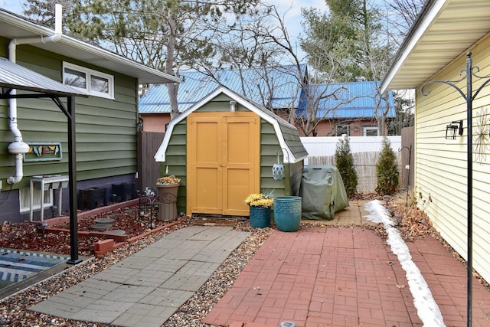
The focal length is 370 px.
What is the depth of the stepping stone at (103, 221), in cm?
644.1
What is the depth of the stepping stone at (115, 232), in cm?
575.2
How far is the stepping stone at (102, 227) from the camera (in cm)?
614.6
